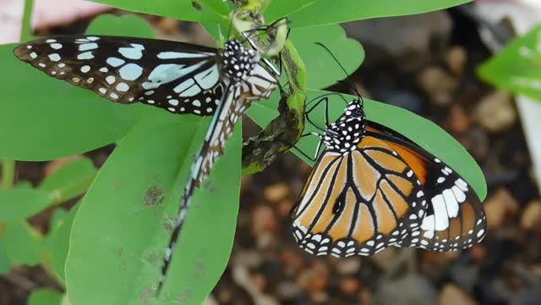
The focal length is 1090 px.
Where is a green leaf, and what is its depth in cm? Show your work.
Position in the image: (390, 120)
Opposite edges: (256, 103), (481, 171)
Size in the image = sqrt((481 - 256)^2 + (171 - 103)^2) = 235 px
Real size: about 4.9 cm
Distance from the camera = focal length * real size / size in the image = 1090 * 4.9 / 235 = 22.7 cm
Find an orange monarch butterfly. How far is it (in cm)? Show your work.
Position in the image: (382, 194)
Opposite edges: (309, 177), (485, 219)
Size in the image = sqrt((485 - 309)^2 + (219 - 177)^2) = 181 px
Real size: about 4.2 cm
Distance from the camera = focal length * real size / size in the image = 1090 * 4.2 / 181 = 25.3 cm
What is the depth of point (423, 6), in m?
0.206
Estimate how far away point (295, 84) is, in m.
0.202
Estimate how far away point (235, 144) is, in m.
0.213
